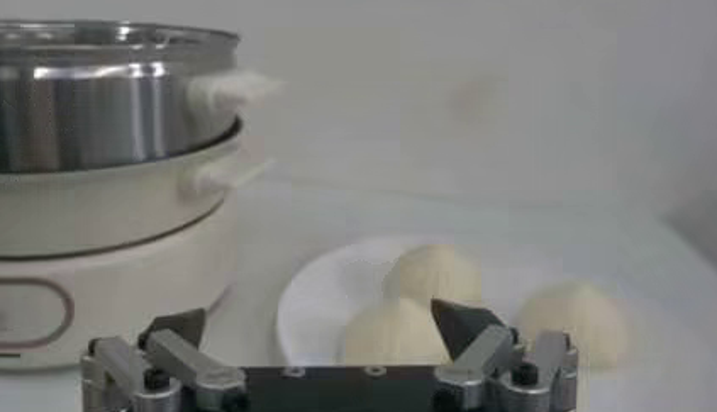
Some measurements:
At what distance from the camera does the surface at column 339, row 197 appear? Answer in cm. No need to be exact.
Roughly 75cm
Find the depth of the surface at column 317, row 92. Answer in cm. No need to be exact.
Roughly 74cm
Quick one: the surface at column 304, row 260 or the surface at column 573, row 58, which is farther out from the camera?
The surface at column 573, row 58
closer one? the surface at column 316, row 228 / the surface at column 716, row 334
The surface at column 716, row 334
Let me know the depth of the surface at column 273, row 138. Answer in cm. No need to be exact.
Roughly 76cm
